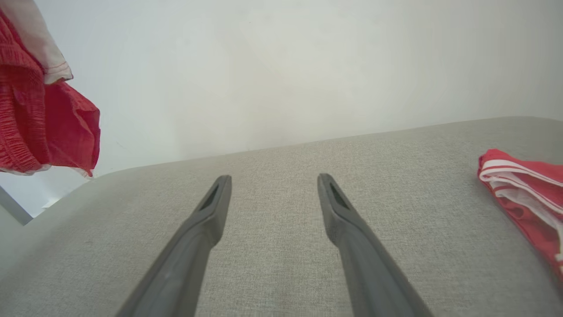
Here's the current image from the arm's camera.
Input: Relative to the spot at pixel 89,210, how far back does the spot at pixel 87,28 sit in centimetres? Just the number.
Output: 16.9
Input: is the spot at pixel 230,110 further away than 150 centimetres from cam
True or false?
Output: false
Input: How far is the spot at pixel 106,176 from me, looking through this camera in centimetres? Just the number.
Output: 53.5
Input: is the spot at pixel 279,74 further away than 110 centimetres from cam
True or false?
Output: false
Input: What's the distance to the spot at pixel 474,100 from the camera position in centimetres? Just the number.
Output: 48.7
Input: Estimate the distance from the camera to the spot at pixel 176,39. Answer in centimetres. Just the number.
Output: 53.0
